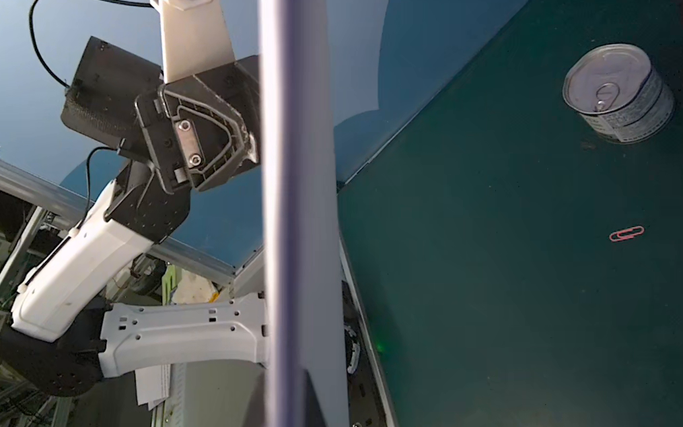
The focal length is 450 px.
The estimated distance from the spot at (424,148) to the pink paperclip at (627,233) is 0.306 m.
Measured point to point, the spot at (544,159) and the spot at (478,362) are 0.232 m apart.
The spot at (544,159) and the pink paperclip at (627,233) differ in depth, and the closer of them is the pink paperclip at (627,233).
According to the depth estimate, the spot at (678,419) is 0.422 m from the camera.
